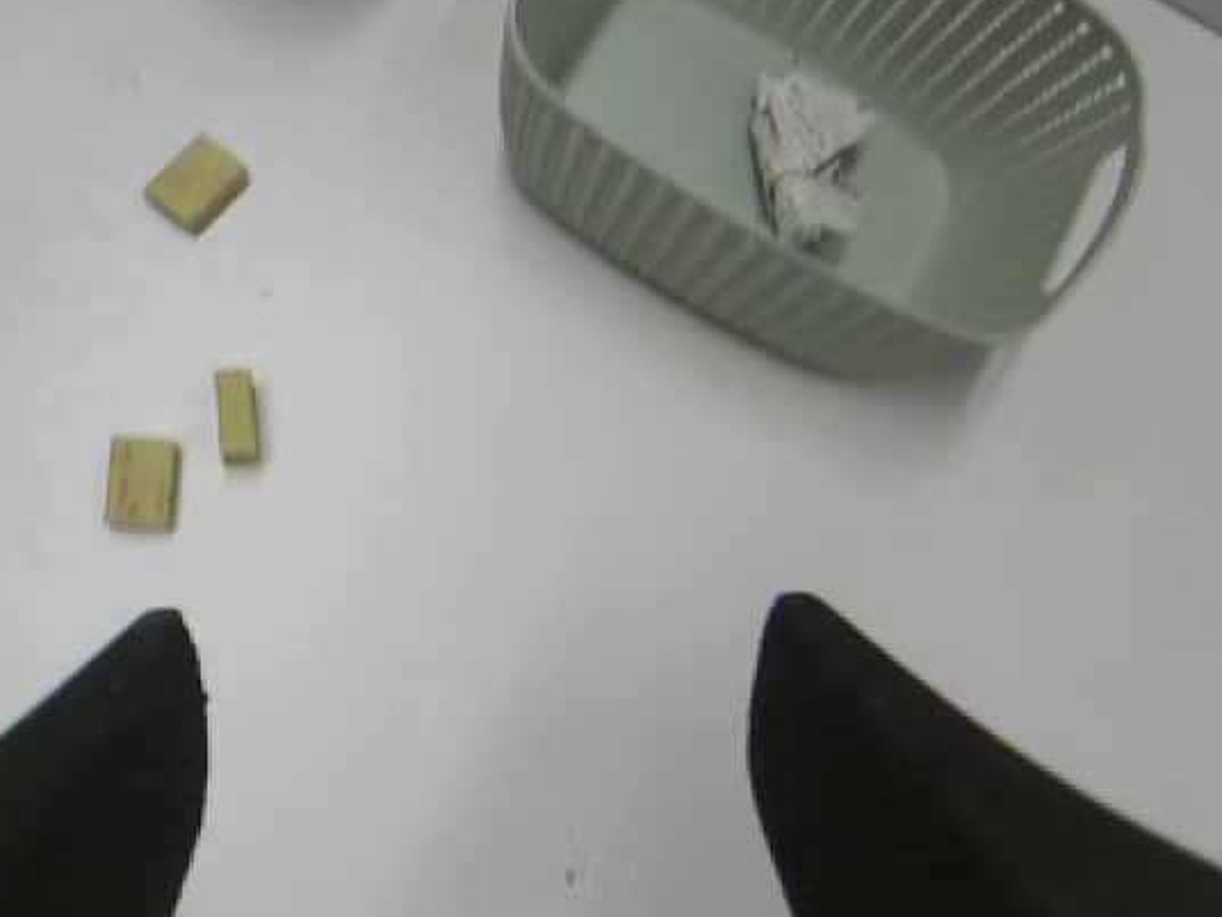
(1) Looking at this image, is the small yellow eraser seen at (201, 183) placed to the right or the left of the pale sage-green perforated basket seen at (1001, 85)?
Solution: Left.
(2) Quick check: is the small yellow eraser too wide for fingers that open to 2 cm? Reply YES or NO.
Solution: YES.
